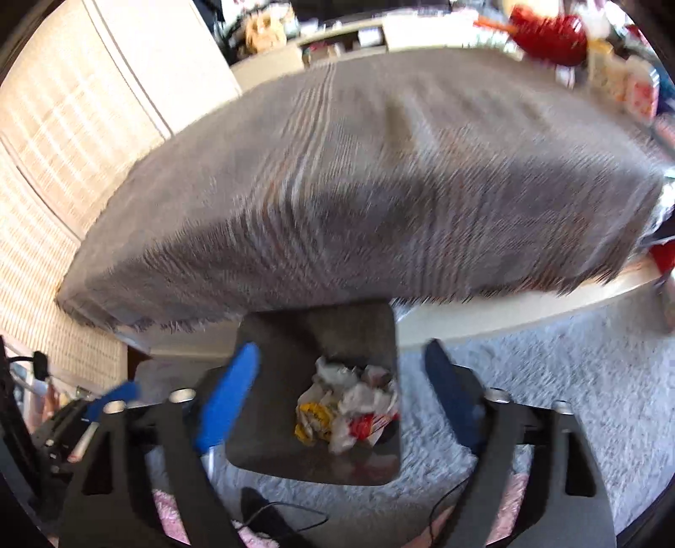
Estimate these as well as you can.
how far away is the spot at pixel (419, 272) from the camera in this shot
Answer in cm. Round it. Format: JSON

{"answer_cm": 21}

Please determine whether the spot at pixel (358, 296) is closer to the camera than the spot at pixel (297, 140). Format: JSON

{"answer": false}

camera to the spot at pixel (417, 352) distance pls
Answer in cm. Round it. Format: JSON

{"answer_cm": 45}

How far back from the lens is the spot at pixel (314, 104)? Answer in cm. Round it. Format: JSON

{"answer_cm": 25}

How far away does the spot at pixel (136, 239) sit from the point where this was shot? Answer in cm. Round it. Format: JSON

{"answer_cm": 22}

Distance of the spot at pixel (311, 291) from the lens? Answer in cm. Round it. Format: JSON

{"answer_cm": 24}

